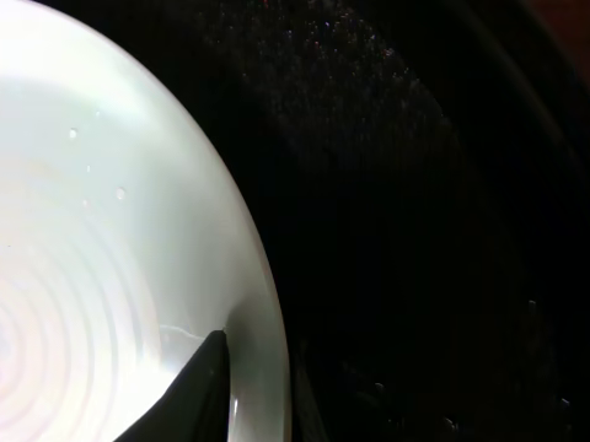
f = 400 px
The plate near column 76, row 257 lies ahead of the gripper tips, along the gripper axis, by 19 mm.
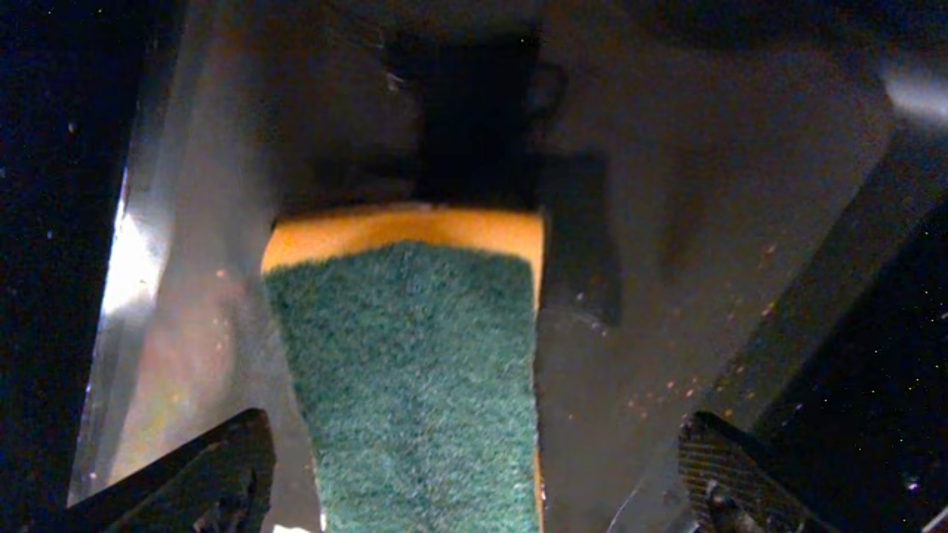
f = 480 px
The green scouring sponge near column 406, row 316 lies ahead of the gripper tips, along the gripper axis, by 9 mm.
